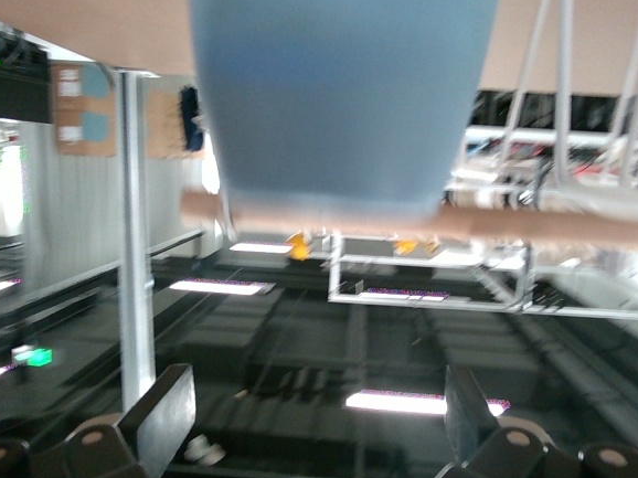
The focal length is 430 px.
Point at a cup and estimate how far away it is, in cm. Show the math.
Position in the image: (343, 82)
Edges: (199, 89), (476, 89)
Size in pixels = 476 - 199 = 277 px
Physical size ≈ 9.4 cm
Distance = focal length × physical size / size in pixels = 430 × 9.4 / 277 = 14.6 cm
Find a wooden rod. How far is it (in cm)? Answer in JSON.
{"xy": [564, 223], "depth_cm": 15.3}
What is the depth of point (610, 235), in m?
0.152
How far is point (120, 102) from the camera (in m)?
0.786
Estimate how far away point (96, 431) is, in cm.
10.5
